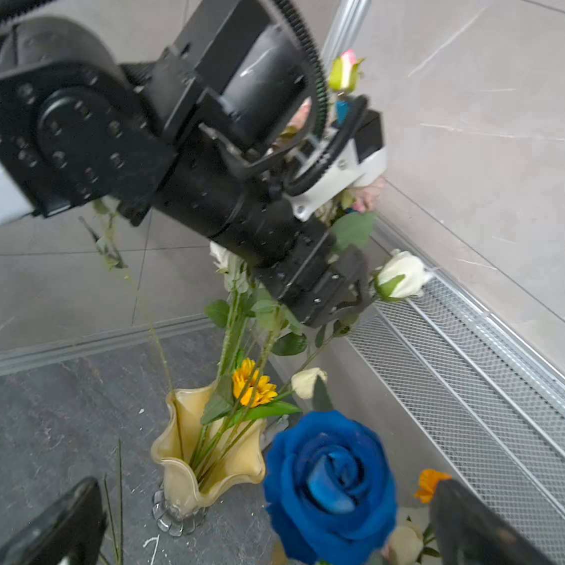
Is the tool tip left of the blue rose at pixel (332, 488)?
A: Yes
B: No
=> A
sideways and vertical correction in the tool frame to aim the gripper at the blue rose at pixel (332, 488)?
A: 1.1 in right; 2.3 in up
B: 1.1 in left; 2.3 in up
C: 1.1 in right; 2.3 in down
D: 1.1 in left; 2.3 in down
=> C
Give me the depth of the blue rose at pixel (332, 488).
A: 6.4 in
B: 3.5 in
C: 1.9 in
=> A
